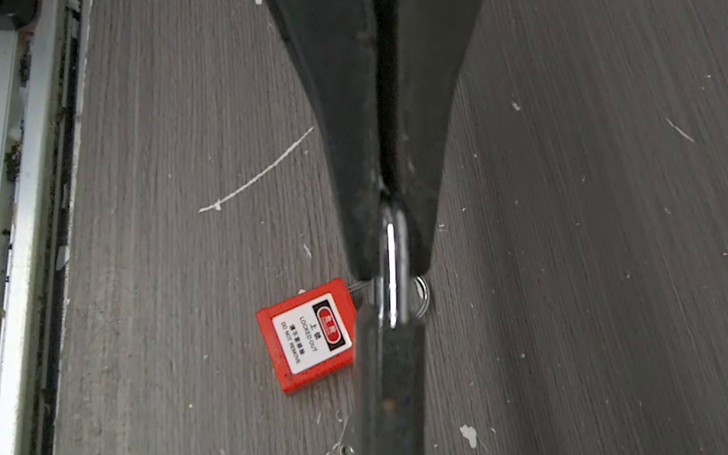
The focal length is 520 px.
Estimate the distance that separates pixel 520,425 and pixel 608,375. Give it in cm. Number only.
5.9

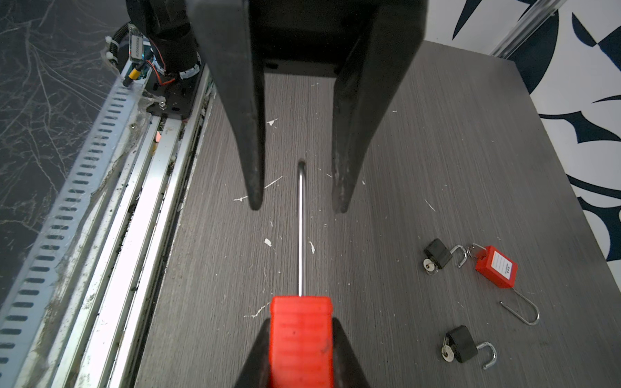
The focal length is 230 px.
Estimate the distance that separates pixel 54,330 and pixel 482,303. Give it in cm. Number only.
51.9

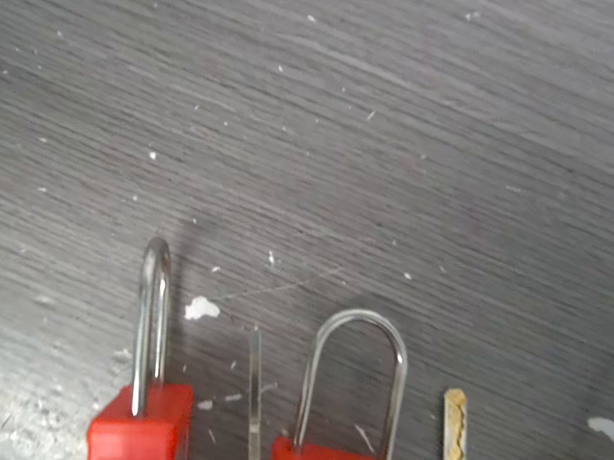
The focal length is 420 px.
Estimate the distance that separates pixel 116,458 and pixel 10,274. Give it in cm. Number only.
7.2

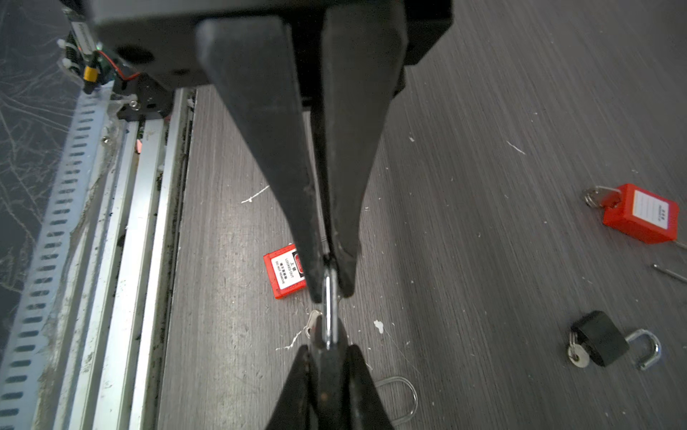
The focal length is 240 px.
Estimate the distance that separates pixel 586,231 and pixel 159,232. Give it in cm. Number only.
43.4

